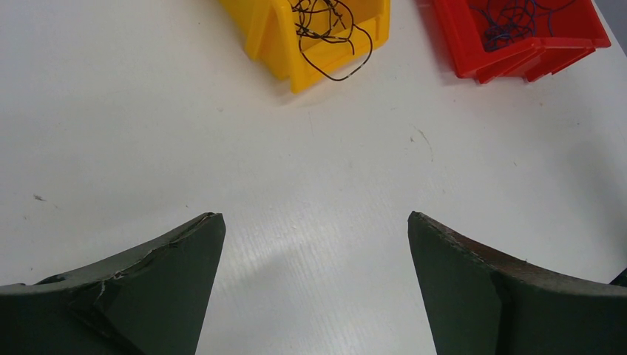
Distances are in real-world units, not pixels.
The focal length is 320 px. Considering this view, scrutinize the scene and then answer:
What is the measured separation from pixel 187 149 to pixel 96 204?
6.9cm

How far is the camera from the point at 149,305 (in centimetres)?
8.6

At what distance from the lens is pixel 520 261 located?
9.0cm

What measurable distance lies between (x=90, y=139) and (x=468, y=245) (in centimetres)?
24.0

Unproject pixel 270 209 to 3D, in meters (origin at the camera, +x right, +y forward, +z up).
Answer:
(-0.036, 0.249, -0.022)

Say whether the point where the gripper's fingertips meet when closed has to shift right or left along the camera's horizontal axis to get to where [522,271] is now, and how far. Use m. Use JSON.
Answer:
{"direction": "right", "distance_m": 0.053}

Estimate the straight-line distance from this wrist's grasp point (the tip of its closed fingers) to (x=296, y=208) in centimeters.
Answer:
10.8

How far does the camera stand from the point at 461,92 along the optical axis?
1.173ft

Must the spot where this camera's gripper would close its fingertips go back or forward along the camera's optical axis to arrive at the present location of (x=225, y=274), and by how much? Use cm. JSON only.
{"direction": "forward", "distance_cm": 7.6}

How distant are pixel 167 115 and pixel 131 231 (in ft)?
0.290

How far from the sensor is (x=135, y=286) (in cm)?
7.9

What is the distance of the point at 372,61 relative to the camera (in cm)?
32.4

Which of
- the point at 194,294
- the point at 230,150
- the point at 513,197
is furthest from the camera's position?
the point at 513,197

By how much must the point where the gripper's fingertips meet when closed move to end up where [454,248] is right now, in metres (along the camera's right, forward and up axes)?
(0.044, -0.050, -0.002)

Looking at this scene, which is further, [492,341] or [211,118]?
[211,118]

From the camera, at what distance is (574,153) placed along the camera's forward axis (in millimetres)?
399

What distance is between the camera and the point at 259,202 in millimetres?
247

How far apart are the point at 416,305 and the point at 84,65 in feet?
1.042

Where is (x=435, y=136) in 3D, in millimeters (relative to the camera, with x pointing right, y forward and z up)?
(119, 327, 46)

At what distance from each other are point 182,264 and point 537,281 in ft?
0.329

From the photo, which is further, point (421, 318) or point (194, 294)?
point (421, 318)

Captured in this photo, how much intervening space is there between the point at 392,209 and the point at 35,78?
285 mm

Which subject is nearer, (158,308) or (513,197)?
(158,308)

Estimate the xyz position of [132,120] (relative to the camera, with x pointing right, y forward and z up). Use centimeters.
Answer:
(-13.4, 23.1, 4.4)

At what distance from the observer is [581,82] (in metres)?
0.448

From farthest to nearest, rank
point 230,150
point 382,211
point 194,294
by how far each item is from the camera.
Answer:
point 382,211, point 230,150, point 194,294

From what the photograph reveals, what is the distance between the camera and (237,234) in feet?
0.772
